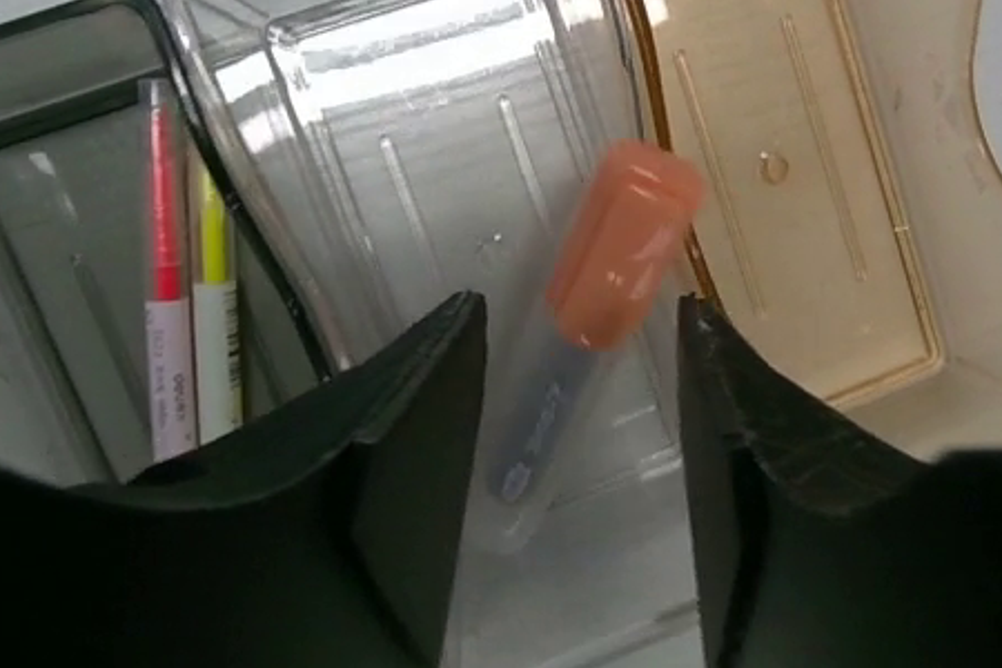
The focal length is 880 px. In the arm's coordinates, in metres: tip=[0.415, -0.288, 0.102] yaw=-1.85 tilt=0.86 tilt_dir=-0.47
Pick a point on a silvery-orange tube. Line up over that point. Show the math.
Silvery-orange tube: pixel (593, 321)
Spot straight below the gripper: (547, 287)
Offset right in the image ≈ 0.009 m
Offset up in the image ≈ -0.008 m
Image right, in the arm's axes = (cos(yaw), sin(yaw)) = (cos(-1.85), sin(-1.85)) = (-0.276, -0.961)
Image up, in the arm's axes = (-sin(yaw), cos(yaw)) = (0.961, -0.276)
Move = offset right × image right + offset up × image up = 0.009 × (-0.276, -0.961) + (-0.008) × (0.961, -0.276) = (-0.010, -0.006) m
New position = tip + move = (0.415, -0.288) + (-0.010, -0.006) = (0.405, -0.294) m
Length of the move = √((-0.010)² + (-0.006)²) = 0.012 m
Lined up already (within 0.02 m)? 0.012 < 0.02, so yes
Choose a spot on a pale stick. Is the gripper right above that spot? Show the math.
Pale stick: pixel (210, 263)
Spot straight below the gripper: (547, 287)
Offset right in the image ≈ -0.077 m
Offset up in the image ≈ 0.002 m
Image right, in the arm's axes = (cos(yaw), sin(yaw)) = (cos(-1.85), sin(-1.85)) = (-0.276, -0.961)
Image up, in the arm's axes = (-sin(yaw), cos(yaw)) = (0.961, -0.276)
Move = offset right × image right + offset up × image up = -0.077 × (-0.276, -0.961) + 0.002 × (0.961, -0.276) = (0.023, 0.073) m
New position = tip + move = (0.415, -0.288) + (0.023, 0.073) = (0.438, -0.215) m
Length of the move = √(0.023² + 0.073²) = 0.077 m
Lined up (within 0.02 m)? 0.077 ≥ 0.02, so no
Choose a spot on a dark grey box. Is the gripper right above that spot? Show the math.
Dark grey box: pixel (47, 177)
Spot straight below the gripper: (547, 287)
Offset right in the image ≈ -0.115 m
Offset up in the image ≈ 0.023 m
Image right, in the arm's axes = (cos(yaw), sin(yaw)) = (cos(-1.85), sin(-1.85)) = (-0.276, -0.961)
Image up, in the arm's axes = (-sin(yaw), cos(yaw)) = (0.961, -0.276)
Move = offset right × image right + offset up × image up = -0.115 × (-0.276, -0.961) + 0.023 × (0.961, -0.276) = (0.054, 0.104) m
New position = tip + move = (0.415, -0.288) + (0.054, 0.104) = (0.469, -0.184) m
Length of the move = √(0.054² + 0.104²) = 0.117 m
Lined up (within 0.02 m)? 0.117 ≥ 0.02, so no
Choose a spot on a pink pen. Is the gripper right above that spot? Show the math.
Pink pen: pixel (163, 232)
Spot straight below the gripper: (547, 287)
Offset right in the image ≈ -0.088 m
Offset up in the image ≈ 0.010 m
Image right, in the arm's axes = (cos(yaw), sin(yaw)) = (cos(-1.85), sin(-1.85)) = (-0.276, -0.961)
Image up, in the arm's axes = (-sin(yaw), cos(yaw)) = (0.961, -0.276)
Move = offset right × image right + offset up × image up = -0.088 × (-0.276, -0.961) + 0.010 × (0.961, -0.276) = (0.034, 0.082) m
New position = tip + move = (0.415, -0.288) + (0.034, 0.082) = (0.449, -0.206) m
Length of the move = √(0.034² + 0.082²) = 0.089 m
Lined up (within 0.02 m)? 0.089 ≥ 0.02, so no
